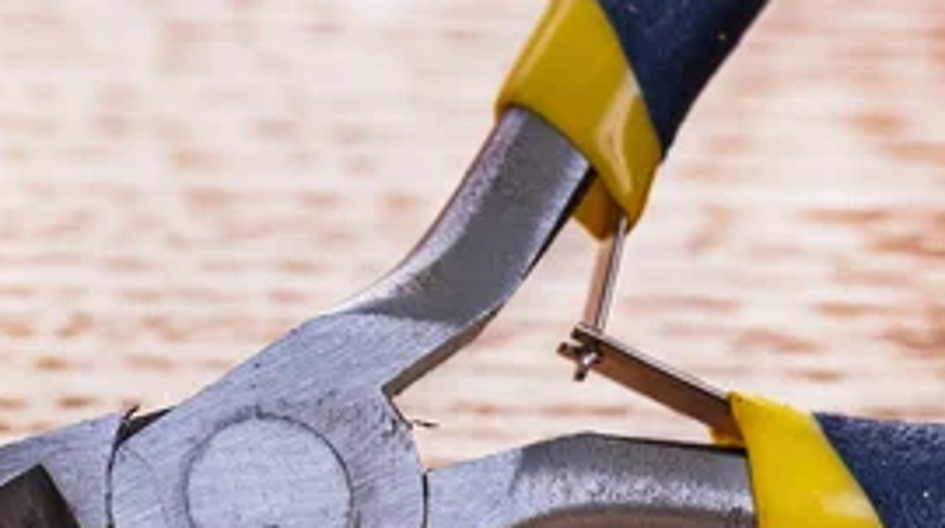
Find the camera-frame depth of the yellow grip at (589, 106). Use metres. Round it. 0.22 metres
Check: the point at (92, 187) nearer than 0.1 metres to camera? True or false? False
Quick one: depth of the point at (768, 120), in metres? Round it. 0.25 metres
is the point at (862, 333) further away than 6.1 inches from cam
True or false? True
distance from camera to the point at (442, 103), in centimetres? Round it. 25 centimetres
